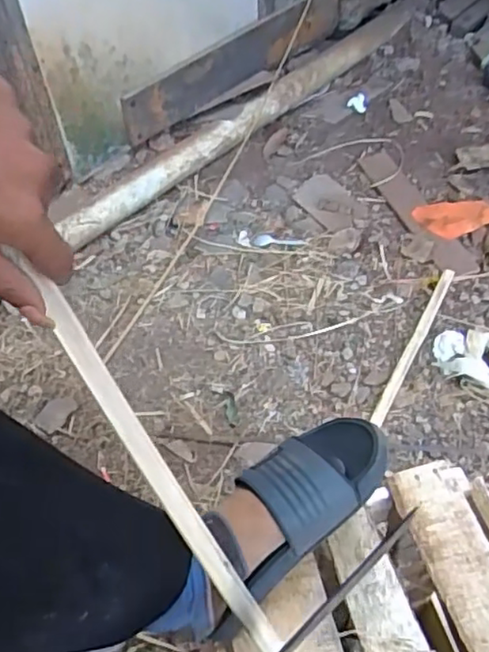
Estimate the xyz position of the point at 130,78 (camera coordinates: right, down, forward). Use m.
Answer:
(-0.287, -0.621, 1.656)

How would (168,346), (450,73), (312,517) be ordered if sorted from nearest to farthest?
(312,517) → (168,346) → (450,73)

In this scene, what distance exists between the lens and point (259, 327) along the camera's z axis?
56.38 inches

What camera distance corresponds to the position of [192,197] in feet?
5.813

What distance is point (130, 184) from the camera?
170.6 centimetres

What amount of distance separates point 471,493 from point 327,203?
115.6 centimetres

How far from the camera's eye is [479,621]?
22.73 inches

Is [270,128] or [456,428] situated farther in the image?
[270,128]

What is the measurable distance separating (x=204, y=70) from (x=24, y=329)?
907mm

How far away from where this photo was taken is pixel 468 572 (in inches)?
23.92

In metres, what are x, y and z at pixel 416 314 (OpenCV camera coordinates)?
(0.386, -0.024, 1.424)

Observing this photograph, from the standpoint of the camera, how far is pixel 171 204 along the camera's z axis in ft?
5.730

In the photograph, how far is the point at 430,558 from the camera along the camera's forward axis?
622mm

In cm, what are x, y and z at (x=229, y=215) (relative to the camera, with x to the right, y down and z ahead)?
(-3.9, -29.1, 171.3)

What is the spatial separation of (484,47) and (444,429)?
1.497m

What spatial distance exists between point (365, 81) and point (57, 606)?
199.5 centimetres

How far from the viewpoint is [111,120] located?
1.670 m

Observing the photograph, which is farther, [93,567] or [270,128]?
[270,128]

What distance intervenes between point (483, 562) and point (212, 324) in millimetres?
921

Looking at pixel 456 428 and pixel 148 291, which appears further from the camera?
pixel 148 291

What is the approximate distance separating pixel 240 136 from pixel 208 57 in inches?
9.23

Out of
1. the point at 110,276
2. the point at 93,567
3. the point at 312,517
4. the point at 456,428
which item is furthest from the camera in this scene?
the point at 110,276

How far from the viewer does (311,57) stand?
2.110 m
